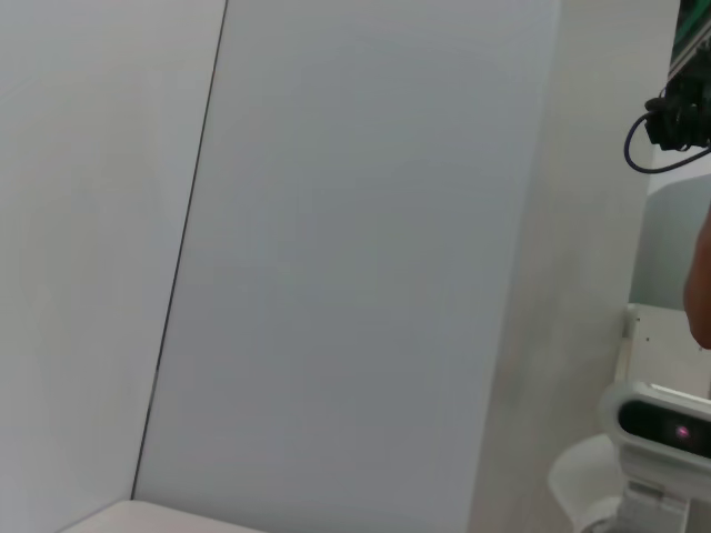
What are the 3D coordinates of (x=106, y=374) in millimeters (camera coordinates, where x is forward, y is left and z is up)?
(665, 236, -103)

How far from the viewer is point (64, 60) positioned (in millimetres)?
528

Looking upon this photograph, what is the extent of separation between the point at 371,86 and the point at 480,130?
0.13 meters

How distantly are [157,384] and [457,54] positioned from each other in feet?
1.63

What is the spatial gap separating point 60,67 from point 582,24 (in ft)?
4.24

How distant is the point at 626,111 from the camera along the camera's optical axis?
59.06 inches

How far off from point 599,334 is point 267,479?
3.172ft

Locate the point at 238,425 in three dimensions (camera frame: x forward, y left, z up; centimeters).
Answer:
(75.2, 12.2, -17.4)

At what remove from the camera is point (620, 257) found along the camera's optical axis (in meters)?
1.49

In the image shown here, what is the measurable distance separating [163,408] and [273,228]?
23.5 cm

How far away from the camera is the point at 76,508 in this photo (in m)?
0.66

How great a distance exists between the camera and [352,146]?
29.78 inches

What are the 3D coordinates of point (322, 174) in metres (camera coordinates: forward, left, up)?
(0.757, 0.028, 0.106)

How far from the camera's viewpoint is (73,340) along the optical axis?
1.988 ft

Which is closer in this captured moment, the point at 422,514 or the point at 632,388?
the point at 632,388

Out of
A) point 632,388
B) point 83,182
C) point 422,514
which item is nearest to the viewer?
point 632,388

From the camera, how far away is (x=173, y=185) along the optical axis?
727 mm

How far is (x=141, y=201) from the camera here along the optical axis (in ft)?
2.20

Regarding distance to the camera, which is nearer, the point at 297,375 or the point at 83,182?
the point at 83,182

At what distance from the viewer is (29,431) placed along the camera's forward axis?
569 mm

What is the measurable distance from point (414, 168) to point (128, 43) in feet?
1.05

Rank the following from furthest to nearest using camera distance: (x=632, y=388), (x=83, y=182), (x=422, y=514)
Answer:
(x=422, y=514) → (x=83, y=182) → (x=632, y=388)
